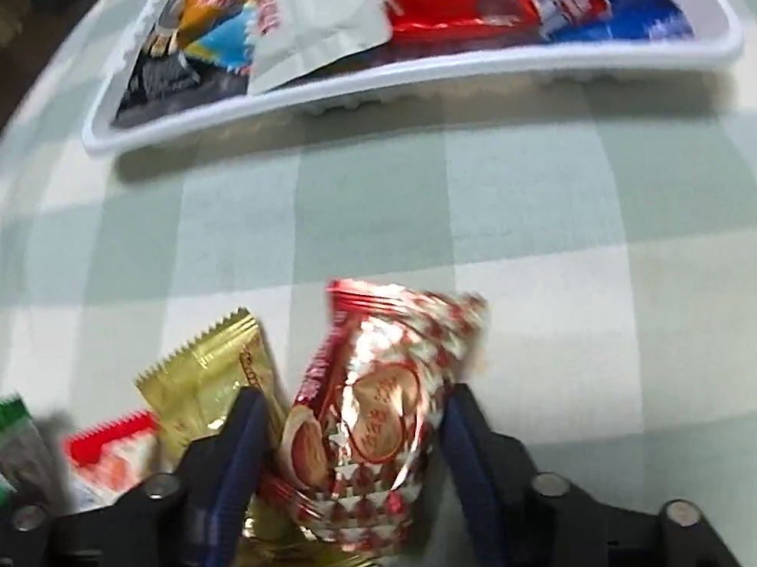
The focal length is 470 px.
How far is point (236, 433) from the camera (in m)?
0.100
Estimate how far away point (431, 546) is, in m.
0.115
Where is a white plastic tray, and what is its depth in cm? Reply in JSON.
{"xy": [716, 43], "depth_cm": 10.4}
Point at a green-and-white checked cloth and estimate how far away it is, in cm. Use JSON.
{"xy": [716, 274], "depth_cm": 11.0}
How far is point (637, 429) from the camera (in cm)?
10.6
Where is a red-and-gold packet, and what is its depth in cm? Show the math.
Pixel: (364, 416)
Edge pixels: (301, 384), (435, 430)
Apparent span = √((435 − 301)² + (430 − 384)²) = 142 px
Physical span ≈ 3.7 cm
Depth = focal length × physical span / apparent span = 470 × 3.7 / 142 = 12.2 cm
